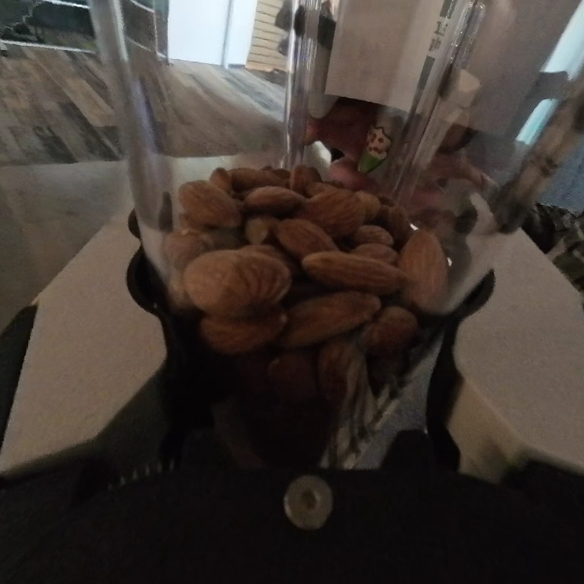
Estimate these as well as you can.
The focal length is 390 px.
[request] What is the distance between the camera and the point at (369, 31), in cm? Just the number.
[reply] 6.3
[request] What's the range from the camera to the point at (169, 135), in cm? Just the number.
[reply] 7.1
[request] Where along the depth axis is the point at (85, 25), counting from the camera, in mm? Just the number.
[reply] 3824
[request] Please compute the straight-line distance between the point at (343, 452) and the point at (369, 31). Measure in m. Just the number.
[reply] 0.092
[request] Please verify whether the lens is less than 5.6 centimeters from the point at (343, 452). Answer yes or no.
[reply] no
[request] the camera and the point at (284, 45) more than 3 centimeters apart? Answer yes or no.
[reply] yes
